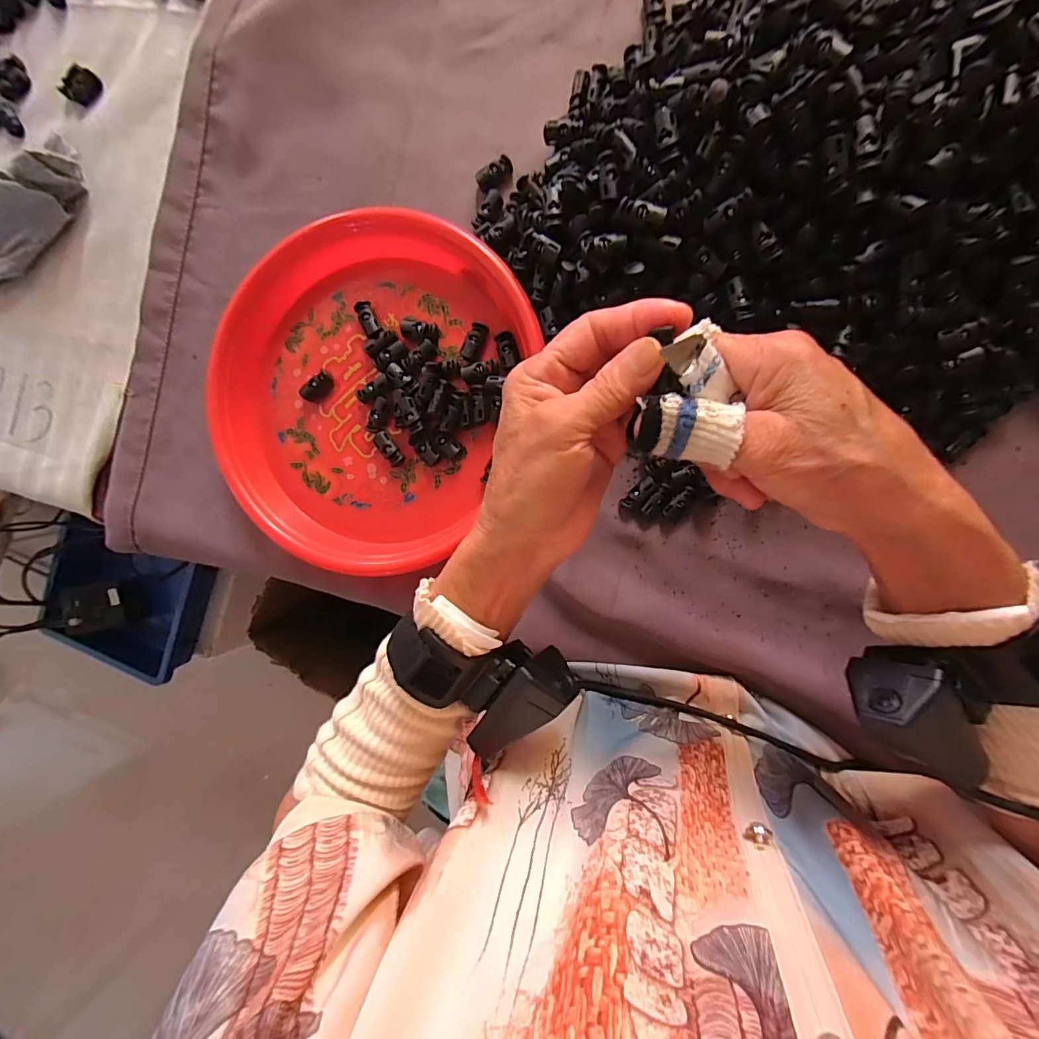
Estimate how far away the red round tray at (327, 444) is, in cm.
35.3
